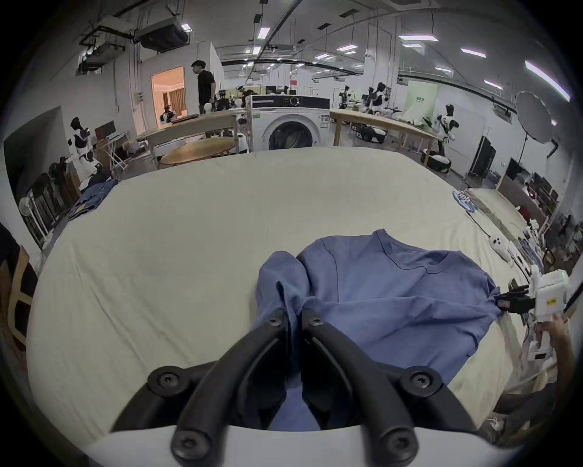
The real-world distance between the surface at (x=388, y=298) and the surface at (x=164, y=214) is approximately 20.2 inches.
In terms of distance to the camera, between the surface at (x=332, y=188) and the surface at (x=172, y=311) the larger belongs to the surface at (x=332, y=188).
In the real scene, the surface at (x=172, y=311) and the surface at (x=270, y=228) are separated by 9.4 inches, point to point.
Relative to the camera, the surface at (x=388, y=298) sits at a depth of 7.0 inches.
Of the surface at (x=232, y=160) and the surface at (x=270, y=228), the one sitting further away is the surface at (x=232, y=160).
